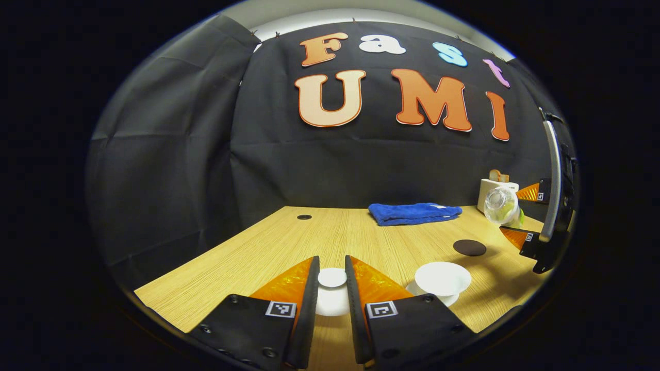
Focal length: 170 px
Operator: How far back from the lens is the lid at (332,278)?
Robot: Around 107 millimeters
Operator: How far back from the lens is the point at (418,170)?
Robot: Around 632 millimeters
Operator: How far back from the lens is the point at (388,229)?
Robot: Around 510 millimeters
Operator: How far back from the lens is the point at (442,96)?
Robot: Around 491 millimeters
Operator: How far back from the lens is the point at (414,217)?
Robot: Around 534 millimeters
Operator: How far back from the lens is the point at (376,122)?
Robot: Around 618 millimeters
